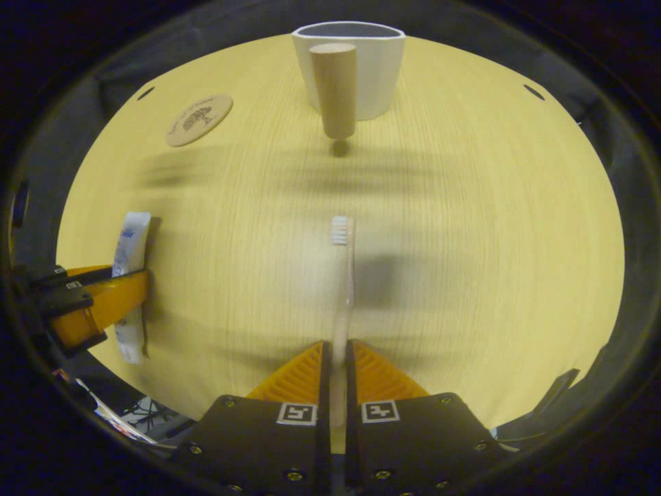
Q: The desktop seen at x=480, y=241 — depth? Use cm. Write "n/a" for anything that's not in the picture.
A: That's 13.9 cm.
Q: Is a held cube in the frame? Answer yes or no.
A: No.
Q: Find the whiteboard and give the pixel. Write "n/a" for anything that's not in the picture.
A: n/a
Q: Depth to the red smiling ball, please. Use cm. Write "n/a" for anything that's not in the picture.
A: n/a
Q: Find the toothbrush. Give the pixel, then the depth in cm. Write "n/a" for anything that's not in the picture.
A: x=341, y=329, 13.7 cm
Q: Would the spot at pixel x=321, y=227 be more than 20 cm from the camera in this shot? Answer yes or no.
A: No.
